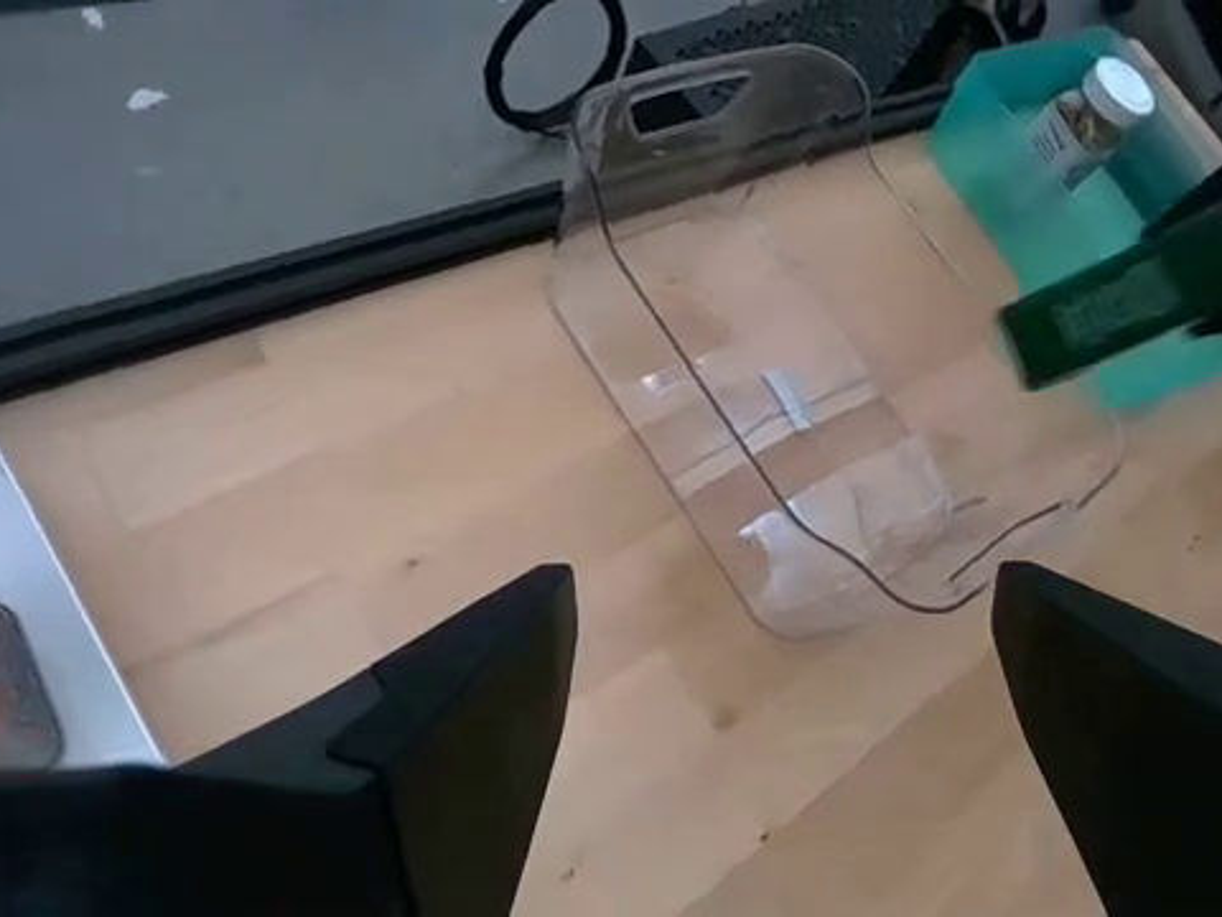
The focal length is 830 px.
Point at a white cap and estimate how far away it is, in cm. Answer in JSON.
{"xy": [1118, 98], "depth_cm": 49.4}
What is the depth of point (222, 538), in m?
0.320
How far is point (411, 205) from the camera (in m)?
1.390
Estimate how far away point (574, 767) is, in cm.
33.5
